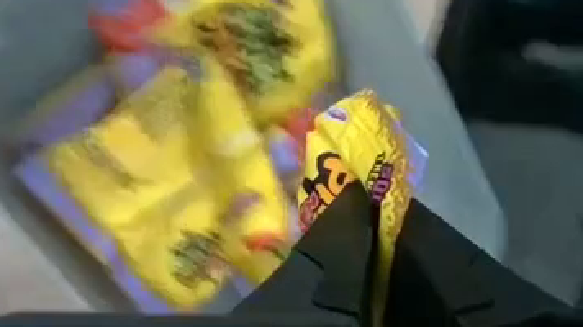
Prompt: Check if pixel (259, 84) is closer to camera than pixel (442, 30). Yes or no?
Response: Yes.

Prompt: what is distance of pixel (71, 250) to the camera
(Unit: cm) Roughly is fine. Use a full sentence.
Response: In this image, the depth of pixel (71, 250) is roughly 18 cm.

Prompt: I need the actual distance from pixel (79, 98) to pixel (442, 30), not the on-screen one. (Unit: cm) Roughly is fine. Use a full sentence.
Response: distance from pixel (79, 98) to pixel (442, 30) is roughly 19 cm

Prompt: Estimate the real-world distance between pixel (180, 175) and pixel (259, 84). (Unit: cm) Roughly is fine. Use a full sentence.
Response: The distance from pixel (180, 175) to pixel (259, 84) is 5 cm.

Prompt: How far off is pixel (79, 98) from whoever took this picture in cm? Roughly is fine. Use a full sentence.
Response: Measured from the camera, pixel (79, 98) is 20 cm away.

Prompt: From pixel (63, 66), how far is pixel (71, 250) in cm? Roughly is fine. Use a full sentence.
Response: The 3D distance between pixel (63, 66) and pixel (71, 250) comes to 7 cm.

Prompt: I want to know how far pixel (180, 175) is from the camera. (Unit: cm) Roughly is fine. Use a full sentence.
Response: From where the picture was taken, pixel (180, 175) is about 20 cm away.

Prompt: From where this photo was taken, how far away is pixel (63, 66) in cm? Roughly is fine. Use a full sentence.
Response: The camera depth at pixel (63, 66) is 21 cm.

